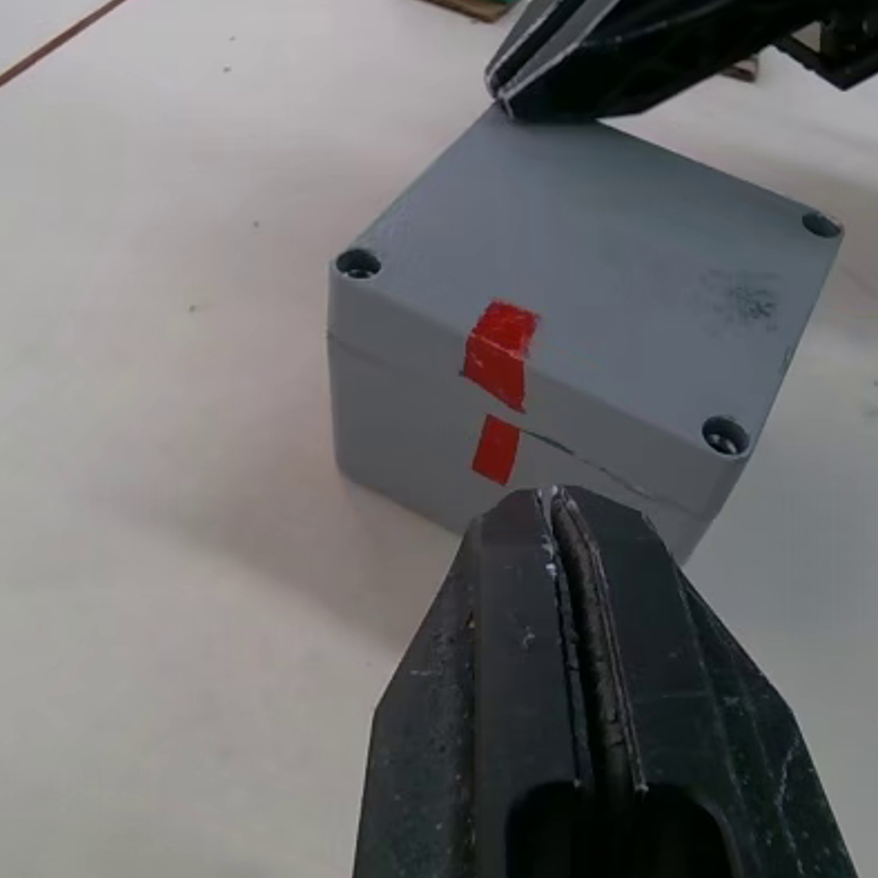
**Tell me if the lid at (x=607, y=281) would slide into a 10cm opening without touching the sides.
(1) No (2) Yes**
(2) Yes

**What's the camera depth reading for the lid at (x=607, y=281)?
(1) 31.6cm (2) 15.5cm**
(2) 15.5cm

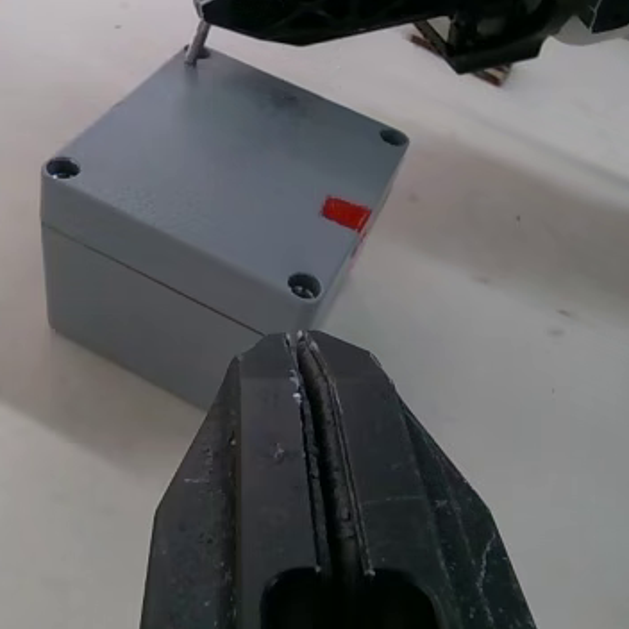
**What's the camera depth reading for the small metal screw at (x=195, y=41)?
(1) 137.3cm (2) 72.2cm (3) 19.9cm (4) 37.9cm**
(3) 19.9cm

